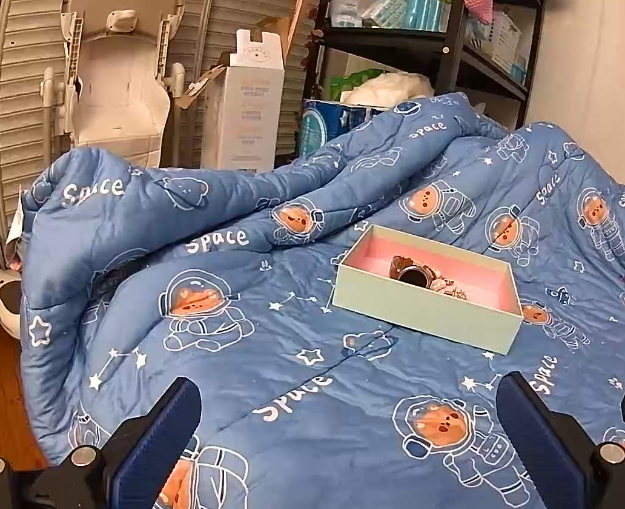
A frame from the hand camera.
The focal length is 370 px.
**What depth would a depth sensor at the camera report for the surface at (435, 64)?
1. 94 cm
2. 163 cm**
1

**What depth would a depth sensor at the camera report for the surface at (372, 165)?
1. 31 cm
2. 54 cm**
2

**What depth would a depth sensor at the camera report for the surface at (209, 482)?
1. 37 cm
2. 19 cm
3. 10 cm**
2

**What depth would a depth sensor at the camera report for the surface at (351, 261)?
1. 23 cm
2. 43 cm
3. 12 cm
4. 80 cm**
2

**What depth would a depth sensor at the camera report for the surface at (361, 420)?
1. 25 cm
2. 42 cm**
1

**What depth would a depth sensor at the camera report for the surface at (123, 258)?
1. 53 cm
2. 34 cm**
2

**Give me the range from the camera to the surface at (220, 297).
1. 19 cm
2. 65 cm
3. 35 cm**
3

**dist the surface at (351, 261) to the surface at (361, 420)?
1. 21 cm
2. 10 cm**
1

